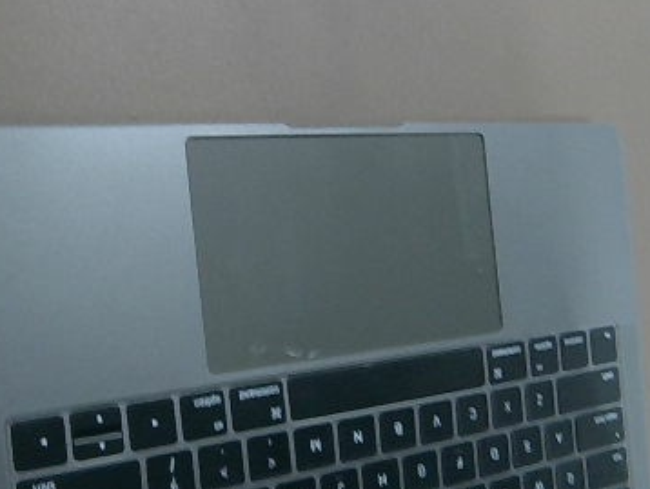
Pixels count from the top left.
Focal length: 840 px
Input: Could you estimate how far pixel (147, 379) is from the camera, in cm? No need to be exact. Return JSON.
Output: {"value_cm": 28}
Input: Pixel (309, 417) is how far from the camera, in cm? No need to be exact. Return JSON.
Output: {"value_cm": 31}
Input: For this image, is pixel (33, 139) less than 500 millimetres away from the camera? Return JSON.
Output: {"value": true}
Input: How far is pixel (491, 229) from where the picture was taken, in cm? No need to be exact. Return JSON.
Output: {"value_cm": 37}
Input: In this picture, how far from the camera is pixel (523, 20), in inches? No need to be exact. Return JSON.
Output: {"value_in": 16}
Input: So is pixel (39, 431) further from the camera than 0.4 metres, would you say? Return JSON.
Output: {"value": false}
